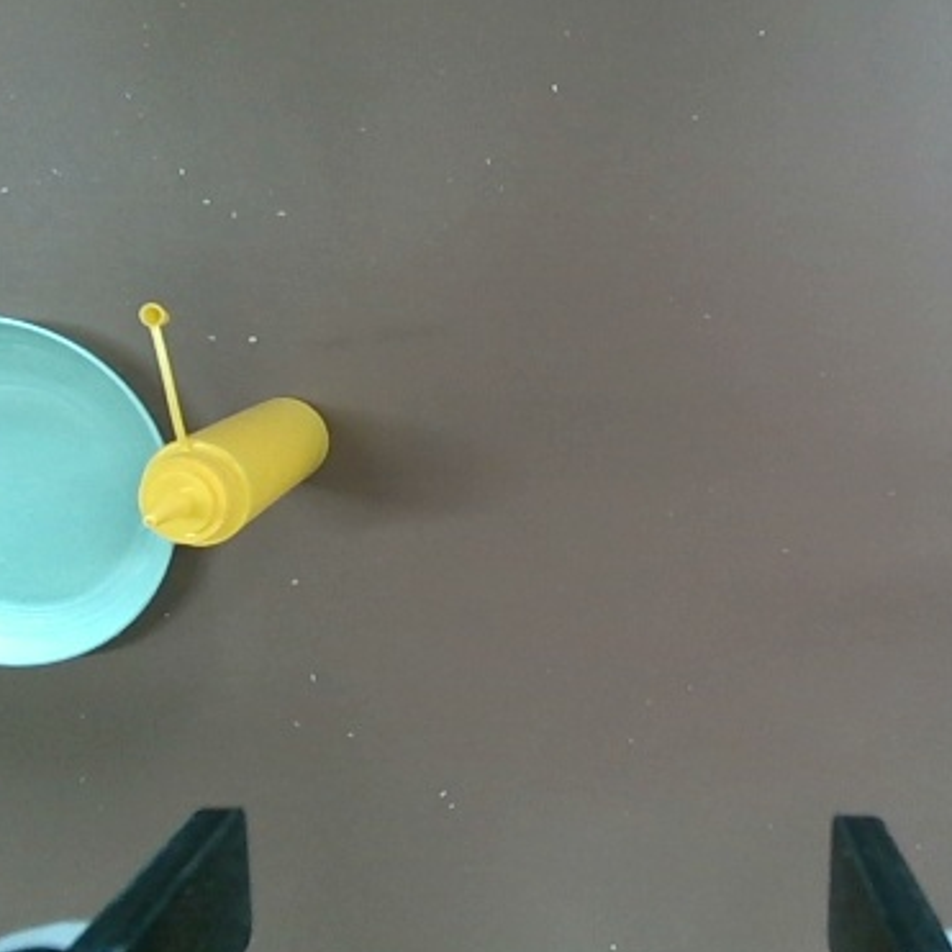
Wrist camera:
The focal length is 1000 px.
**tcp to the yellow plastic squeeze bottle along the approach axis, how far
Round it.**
About 27 cm along the axis.

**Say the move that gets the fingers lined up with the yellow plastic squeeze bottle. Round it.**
Roughly 15 cm to the left and 3 cm up.

